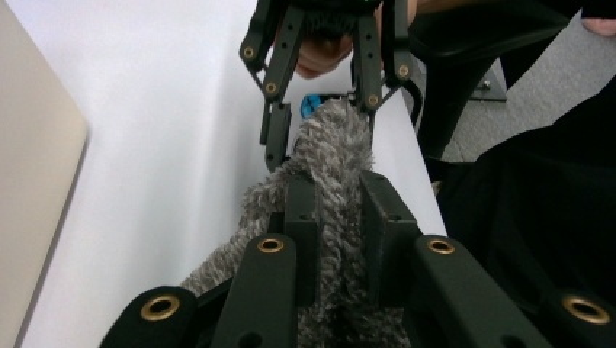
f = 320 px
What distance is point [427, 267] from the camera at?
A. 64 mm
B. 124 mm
A
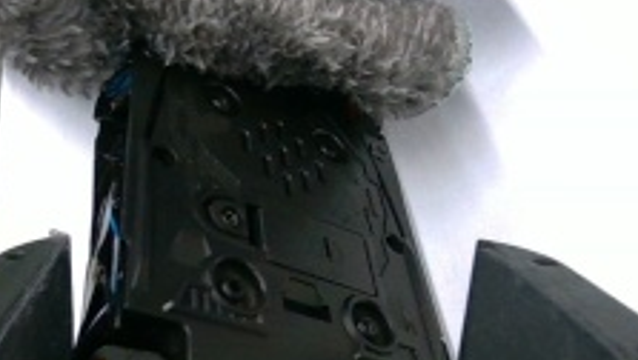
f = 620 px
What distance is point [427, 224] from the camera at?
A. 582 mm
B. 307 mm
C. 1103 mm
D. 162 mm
D
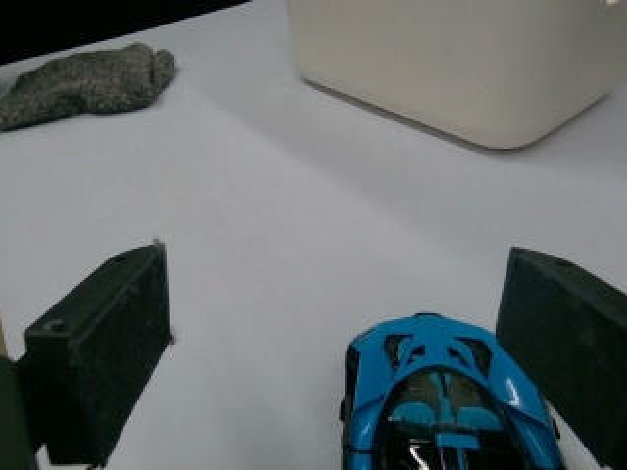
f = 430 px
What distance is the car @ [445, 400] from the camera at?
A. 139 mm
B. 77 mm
A
